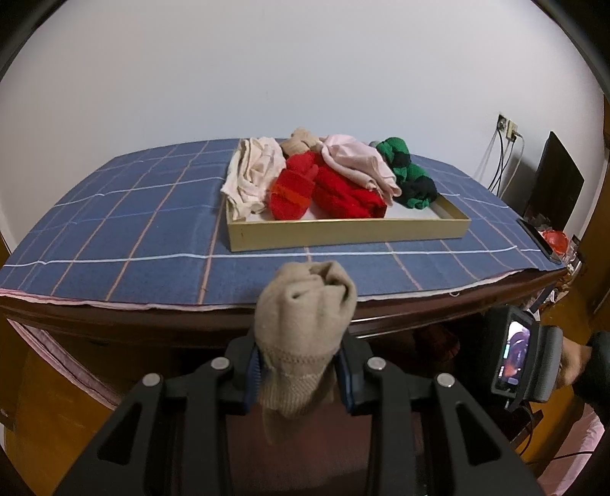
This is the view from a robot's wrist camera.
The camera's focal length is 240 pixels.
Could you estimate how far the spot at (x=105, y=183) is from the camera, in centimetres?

Around 34.3 cm.

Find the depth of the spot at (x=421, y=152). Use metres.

I'd estimate 0.668 m.

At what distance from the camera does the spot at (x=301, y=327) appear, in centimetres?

I'd say 7.8 cm.

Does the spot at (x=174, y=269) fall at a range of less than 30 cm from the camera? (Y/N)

Y

